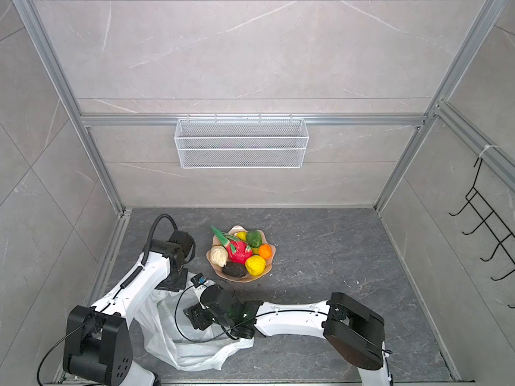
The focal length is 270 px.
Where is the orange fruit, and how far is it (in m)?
(265, 250), 0.971 m
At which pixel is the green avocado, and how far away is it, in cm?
(254, 236), 98.8 cm
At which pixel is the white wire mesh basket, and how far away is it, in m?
(198, 147), 0.952 m
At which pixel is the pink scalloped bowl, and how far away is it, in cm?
(239, 228), 106.7 cm
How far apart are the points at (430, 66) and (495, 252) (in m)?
0.572
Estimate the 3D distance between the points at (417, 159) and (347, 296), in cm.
79.9
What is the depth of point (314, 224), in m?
1.181
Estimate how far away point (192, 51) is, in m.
0.786
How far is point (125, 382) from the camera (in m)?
0.536
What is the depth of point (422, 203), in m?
1.004
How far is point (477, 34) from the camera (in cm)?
73.7
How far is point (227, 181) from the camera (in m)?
1.158
